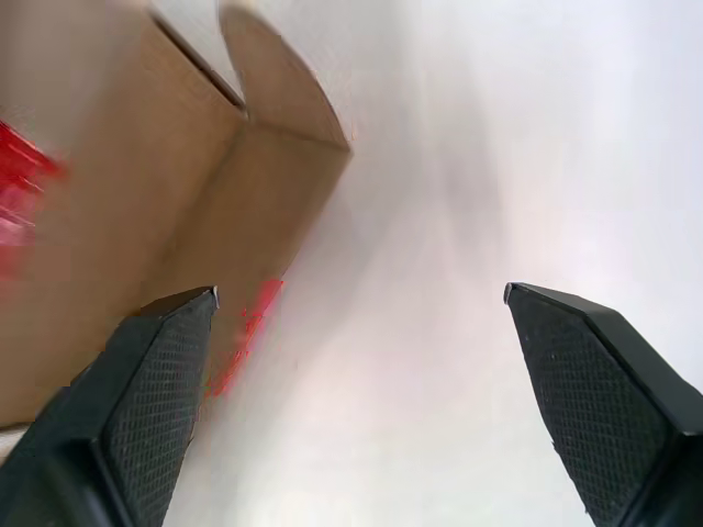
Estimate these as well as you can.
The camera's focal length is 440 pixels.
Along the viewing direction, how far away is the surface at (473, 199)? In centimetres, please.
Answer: Around 16.1 centimetres
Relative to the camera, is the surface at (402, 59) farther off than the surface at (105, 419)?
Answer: Yes
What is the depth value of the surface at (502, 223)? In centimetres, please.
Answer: Around 15.6 centimetres
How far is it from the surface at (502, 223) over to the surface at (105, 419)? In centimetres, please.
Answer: Around 13.8 centimetres
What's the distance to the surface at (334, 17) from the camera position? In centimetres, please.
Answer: Around 15.5 centimetres
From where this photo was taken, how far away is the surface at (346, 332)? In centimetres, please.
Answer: Around 16.6 centimetres
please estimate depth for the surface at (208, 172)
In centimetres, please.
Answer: Around 15.8 centimetres
